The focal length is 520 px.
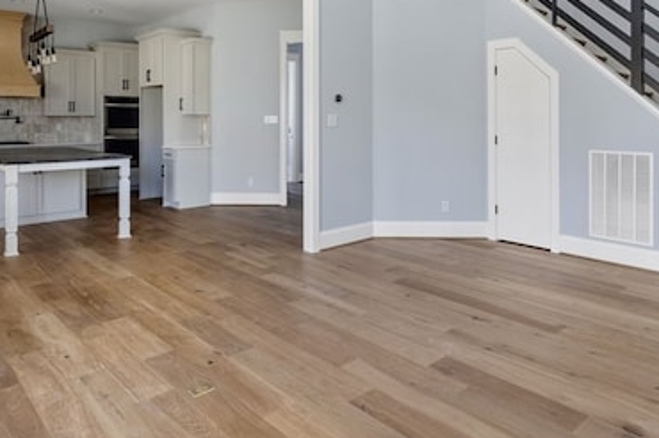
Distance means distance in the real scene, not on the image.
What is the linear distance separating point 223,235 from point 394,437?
12.8 ft

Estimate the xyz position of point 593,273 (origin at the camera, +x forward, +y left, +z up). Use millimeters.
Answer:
(4115, -2076, -417)

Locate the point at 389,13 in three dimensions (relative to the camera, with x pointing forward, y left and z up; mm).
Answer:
(5194, -611, 2101)

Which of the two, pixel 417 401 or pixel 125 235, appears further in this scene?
pixel 125 235

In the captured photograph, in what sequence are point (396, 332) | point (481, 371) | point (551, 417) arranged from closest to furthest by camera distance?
point (551, 417) < point (481, 371) < point (396, 332)

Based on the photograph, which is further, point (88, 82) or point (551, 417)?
point (88, 82)

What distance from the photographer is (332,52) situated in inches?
192

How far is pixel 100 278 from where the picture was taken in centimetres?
409

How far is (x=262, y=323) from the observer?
10.4ft

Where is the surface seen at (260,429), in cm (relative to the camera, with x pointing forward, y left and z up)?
(208, 26, -80)

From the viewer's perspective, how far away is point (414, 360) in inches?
105

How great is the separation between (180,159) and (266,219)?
5.75ft

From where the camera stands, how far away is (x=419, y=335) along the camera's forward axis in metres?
2.97

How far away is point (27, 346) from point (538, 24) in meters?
4.61

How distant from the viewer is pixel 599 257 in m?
4.47

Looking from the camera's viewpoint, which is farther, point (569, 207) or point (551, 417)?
point (569, 207)

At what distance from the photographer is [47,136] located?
8.65 m

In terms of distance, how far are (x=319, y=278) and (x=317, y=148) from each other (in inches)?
54.1

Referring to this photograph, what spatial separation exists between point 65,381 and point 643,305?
11.1 feet

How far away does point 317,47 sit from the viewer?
475 centimetres

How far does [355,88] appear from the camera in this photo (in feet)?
16.9

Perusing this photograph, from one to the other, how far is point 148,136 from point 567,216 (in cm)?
660

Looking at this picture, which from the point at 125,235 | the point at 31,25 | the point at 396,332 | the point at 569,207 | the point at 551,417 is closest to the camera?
the point at 551,417
